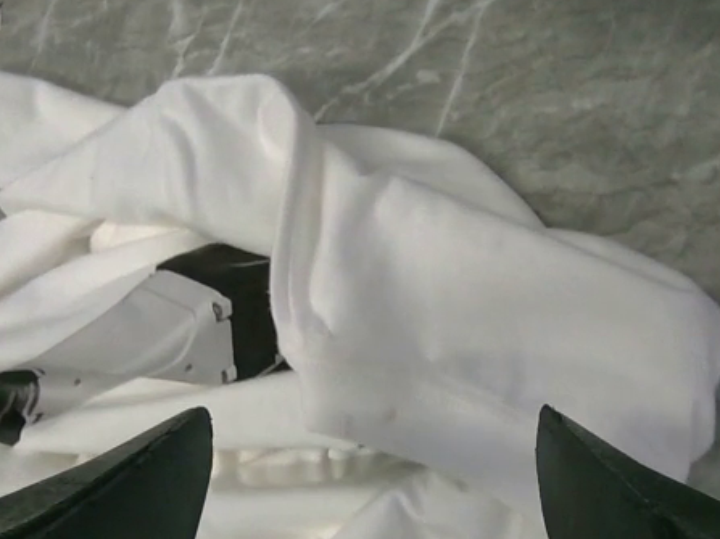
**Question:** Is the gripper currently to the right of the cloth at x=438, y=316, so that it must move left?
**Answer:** no

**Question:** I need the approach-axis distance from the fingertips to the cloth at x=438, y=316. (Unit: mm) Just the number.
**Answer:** 57

